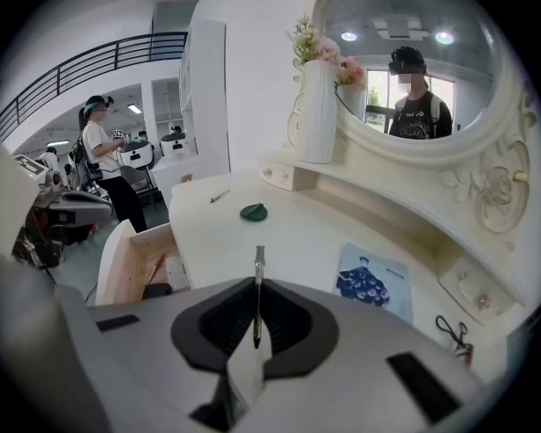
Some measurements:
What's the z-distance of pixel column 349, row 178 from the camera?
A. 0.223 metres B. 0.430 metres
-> A.
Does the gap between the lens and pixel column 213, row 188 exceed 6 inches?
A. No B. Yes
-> B.
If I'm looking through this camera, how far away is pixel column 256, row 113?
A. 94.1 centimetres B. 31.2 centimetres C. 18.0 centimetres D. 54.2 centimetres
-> D.
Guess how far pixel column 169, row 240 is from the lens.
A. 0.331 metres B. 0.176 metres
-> A.
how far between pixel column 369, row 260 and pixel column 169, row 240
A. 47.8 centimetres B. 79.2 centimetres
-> A.
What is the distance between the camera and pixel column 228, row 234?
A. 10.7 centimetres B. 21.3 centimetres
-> B.
